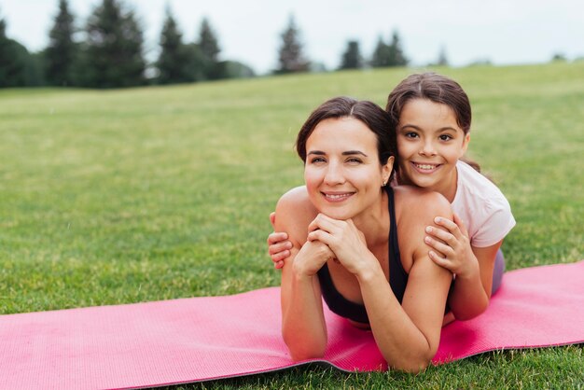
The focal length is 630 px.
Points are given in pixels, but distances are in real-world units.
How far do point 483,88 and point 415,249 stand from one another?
24.2 m

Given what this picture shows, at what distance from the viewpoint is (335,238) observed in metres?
2.87

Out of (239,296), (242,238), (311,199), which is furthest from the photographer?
(242,238)

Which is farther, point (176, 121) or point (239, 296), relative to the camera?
point (176, 121)

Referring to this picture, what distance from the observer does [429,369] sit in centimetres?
318

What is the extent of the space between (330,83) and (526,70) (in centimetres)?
1032

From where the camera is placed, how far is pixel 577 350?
3.41 metres

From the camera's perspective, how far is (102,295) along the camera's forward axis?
4.81 meters

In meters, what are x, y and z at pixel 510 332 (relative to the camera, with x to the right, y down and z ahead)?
(1.29, 0.81, 3.71)

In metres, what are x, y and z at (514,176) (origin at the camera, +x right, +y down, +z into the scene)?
(3.56, -0.29, 10.04)

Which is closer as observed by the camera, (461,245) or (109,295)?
(461,245)

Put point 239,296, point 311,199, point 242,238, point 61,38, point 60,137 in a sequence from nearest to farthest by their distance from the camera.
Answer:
1. point 311,199
2. point 239,296
3. point 242,238
4. point 60,137
5. point 61,38

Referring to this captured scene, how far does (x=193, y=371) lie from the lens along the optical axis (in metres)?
3.21

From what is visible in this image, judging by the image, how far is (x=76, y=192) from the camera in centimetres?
969

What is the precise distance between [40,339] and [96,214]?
175 inches

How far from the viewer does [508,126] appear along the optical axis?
16.7 meters

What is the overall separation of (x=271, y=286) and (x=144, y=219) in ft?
10.0

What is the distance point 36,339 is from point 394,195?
2.28 m

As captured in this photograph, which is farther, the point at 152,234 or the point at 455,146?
the point at 152,234

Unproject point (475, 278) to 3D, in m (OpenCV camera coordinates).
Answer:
(0.99, 0.45, 3.38)

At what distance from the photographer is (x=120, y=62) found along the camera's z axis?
182 feet

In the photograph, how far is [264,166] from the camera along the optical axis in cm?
1220

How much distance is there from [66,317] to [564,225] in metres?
5.11
